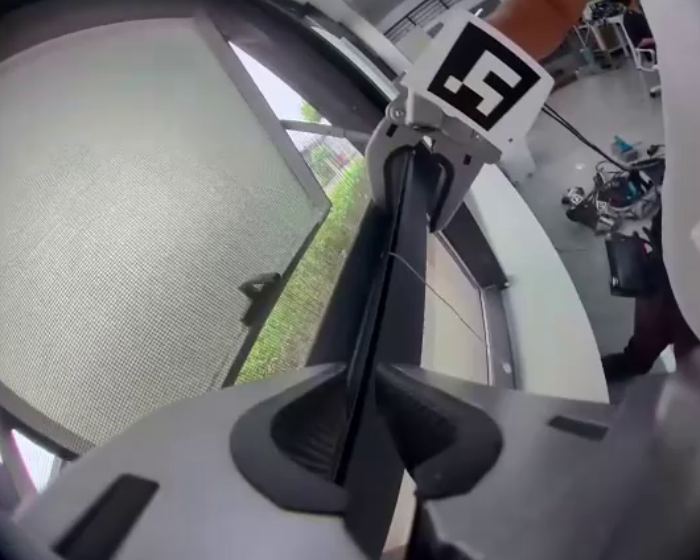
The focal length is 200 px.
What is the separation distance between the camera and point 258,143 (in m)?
0.453

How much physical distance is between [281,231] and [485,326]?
799 mm

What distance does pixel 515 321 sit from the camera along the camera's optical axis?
0.638 metres

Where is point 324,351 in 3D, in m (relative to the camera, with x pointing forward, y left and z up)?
(0.127, 0.017, -0.047)

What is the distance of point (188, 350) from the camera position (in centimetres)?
29.3

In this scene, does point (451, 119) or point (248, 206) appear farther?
point (248, 206)

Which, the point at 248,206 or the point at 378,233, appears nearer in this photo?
the point at 378,233

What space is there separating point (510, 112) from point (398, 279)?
155 millimetres

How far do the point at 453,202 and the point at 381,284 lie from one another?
4.52 inches

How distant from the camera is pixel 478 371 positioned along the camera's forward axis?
0.604 meters

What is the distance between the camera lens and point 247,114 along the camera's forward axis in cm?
41.8

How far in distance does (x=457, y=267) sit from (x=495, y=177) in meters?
1.021

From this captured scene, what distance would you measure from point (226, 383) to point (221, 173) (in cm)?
42.8

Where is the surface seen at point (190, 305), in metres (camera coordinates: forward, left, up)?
(0.309, 0.285, -0.049)

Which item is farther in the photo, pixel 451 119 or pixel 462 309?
pixel 462 309

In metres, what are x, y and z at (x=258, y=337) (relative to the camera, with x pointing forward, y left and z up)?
(0.385, 0.187, -0.118)

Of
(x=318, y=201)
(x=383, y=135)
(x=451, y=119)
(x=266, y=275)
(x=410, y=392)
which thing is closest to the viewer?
(x=410, y=392)

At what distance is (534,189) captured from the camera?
50.36 inches

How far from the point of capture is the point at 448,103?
9.1cm

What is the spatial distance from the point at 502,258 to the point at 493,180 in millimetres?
768

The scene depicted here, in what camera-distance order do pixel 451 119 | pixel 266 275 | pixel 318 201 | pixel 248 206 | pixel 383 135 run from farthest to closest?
pixel 318 201, pixel 248 206, pixel 266 275, pixel 383 135, pixel 451 119

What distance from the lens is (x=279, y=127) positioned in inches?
18.14

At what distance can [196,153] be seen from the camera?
31.7 centimetres
